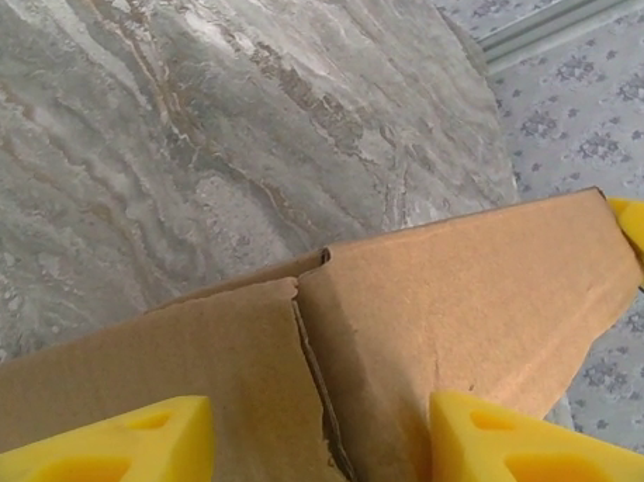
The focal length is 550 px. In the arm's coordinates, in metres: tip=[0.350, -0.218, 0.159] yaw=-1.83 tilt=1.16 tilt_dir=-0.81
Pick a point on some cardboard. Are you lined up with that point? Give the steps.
Cardboard: pixel (490, 305)
Going straight down, the gripper lands at: (315, 426)
Gap right in the picture ≈ 0.055 m
Gap up in the picture ≈ 0.032 m
Picture right, in the arm's axes = (cos(yaw), sin(yaw)) = (cos(-1.83), sin(-1.83)) = (-0.256, -0.967)
Picture up, in the arm's axes = (-sin(yaw), cos(yaw)) = (0.967, -0.256)
Move = gap right × picture right + gap up × picture up = 0.055 × (-0.256, -0.967) + 0.032 × (0.967, -0.256) = (0.017, -0.061) m
Target = tip + move = (0.350, -0.218) + (0.017, -0.061) = (0.367, -0.279) m
Distance to move = √(0.017² + (-0.061)²) = 0.063 m
Lined up (within 0.02 m)? 0.063 ≥ 0.02, so no
